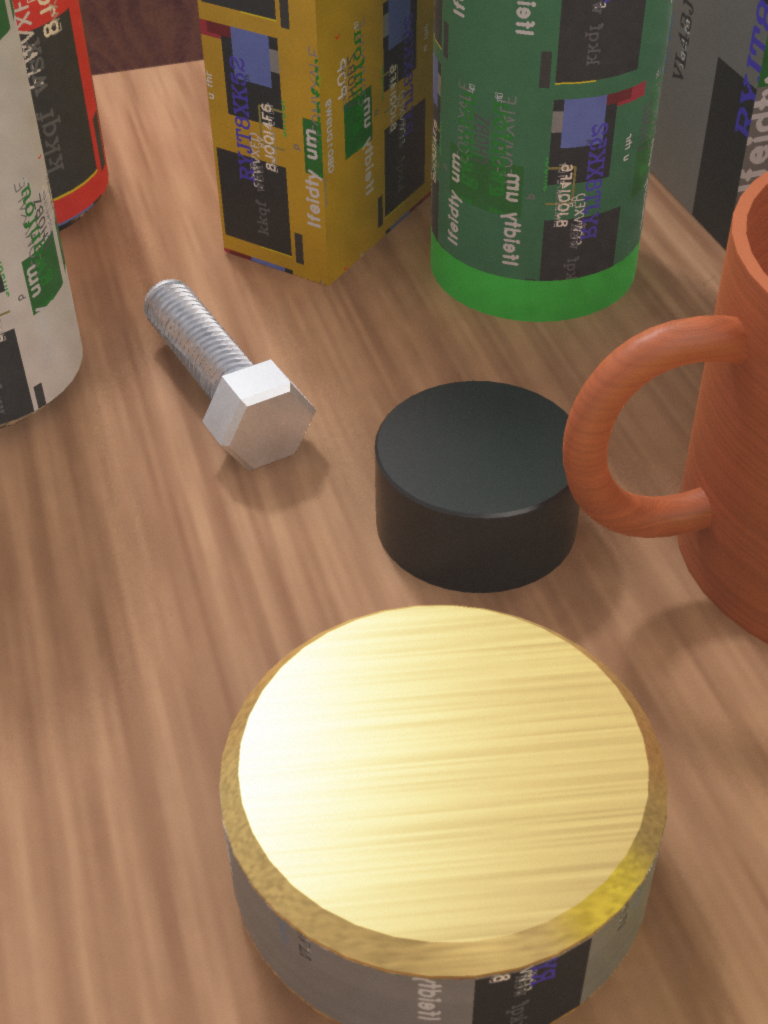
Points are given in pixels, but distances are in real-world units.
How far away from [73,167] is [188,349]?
103 mm

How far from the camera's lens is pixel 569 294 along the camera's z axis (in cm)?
41.0

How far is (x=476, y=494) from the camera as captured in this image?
0.32 metres

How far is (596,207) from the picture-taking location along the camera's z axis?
39.1cm

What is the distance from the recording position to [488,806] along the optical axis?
0.24m

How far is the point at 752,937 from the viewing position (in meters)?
0.26

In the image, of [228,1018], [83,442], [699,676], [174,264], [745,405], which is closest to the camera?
[228,1018]

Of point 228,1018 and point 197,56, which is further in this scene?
point 197,56

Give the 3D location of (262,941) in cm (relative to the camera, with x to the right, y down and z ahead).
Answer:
(-2.3, 8.0, 25.1)

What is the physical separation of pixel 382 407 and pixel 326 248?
6.5cm

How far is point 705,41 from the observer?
0.43 m

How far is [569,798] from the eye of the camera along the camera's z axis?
0.808ft

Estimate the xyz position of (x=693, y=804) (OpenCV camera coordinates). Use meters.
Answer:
(0.066, 0.062, 0.286)

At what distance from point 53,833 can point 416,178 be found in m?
0.26

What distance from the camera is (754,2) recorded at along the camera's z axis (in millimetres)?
395

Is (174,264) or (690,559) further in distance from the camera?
(174,264)

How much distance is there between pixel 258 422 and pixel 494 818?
14.7cm
